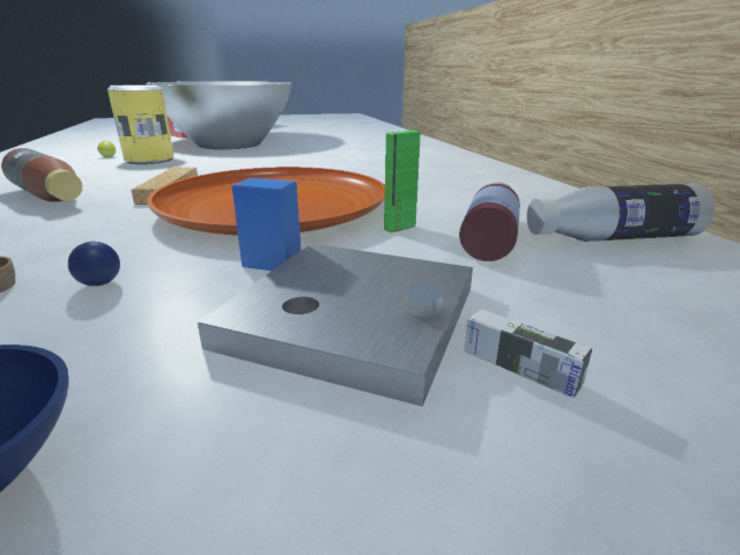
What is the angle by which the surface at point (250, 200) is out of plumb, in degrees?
around 0°
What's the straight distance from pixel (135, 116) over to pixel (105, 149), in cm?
around 11.0 cm
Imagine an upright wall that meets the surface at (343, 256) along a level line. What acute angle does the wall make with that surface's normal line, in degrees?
around 0°
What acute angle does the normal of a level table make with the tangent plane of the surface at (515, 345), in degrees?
around 0°
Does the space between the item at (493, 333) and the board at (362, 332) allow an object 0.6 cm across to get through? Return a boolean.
true
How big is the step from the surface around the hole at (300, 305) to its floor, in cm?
around 1.0 cm
